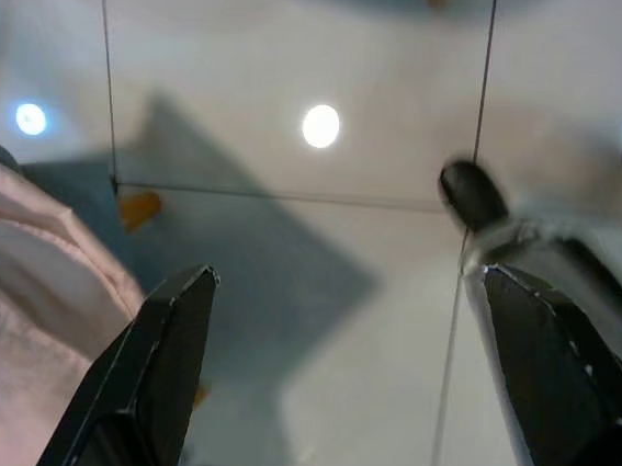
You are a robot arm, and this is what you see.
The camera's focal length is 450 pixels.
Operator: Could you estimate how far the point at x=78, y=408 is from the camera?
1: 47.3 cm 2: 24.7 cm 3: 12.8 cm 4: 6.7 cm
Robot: 4
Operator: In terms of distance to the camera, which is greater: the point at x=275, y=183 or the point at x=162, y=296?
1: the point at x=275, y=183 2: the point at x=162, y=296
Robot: 1
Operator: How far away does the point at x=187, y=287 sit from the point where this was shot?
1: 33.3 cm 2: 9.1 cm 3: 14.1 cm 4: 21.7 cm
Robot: 2
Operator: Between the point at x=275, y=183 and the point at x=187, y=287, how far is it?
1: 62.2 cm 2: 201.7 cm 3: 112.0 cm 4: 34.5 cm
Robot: 1
